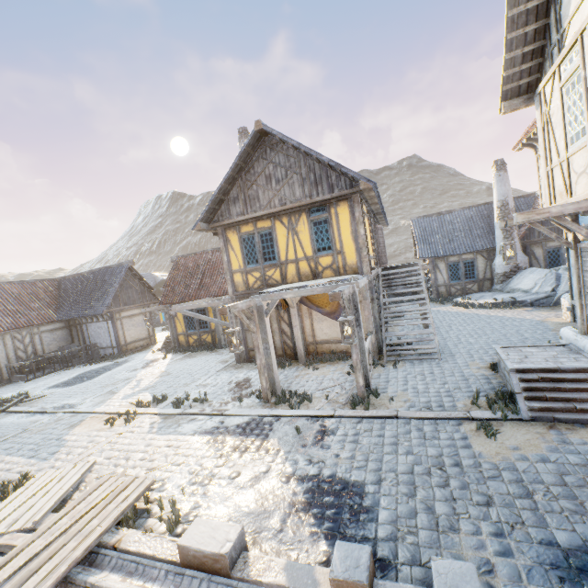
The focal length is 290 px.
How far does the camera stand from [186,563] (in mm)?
3699

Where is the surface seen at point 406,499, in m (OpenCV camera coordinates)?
(1.64, 3.00, 4.30)

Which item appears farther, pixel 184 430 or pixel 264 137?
pixel 264 137

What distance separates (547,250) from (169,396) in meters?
21.4

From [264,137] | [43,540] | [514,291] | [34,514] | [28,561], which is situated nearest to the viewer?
[28,561]

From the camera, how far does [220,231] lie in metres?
12.4

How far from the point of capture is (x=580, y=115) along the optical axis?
564 centimetres

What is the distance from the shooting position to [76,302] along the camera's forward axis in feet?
64.5

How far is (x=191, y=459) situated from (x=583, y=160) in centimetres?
991

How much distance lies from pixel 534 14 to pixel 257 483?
11674mm

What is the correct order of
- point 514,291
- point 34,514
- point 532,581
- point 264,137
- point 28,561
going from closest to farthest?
point 532,581, point 28,561, point 34,514, point 264,137, point 514,291

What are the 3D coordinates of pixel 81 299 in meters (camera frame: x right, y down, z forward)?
(-14.20, 0.40, 19.62)

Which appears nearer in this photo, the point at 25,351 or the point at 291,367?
the point at 291,367

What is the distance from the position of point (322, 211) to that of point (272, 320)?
4723mm

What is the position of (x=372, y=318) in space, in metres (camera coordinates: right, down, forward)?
(2.79, 0.87, 10.45)

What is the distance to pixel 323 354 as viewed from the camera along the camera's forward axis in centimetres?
1134

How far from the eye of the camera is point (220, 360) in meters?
13.9

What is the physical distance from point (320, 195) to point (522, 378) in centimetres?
790

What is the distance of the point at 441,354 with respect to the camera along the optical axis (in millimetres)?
9953

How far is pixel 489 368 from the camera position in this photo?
8203 millimetres

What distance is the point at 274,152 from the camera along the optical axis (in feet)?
35.8

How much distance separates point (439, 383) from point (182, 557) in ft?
22.2
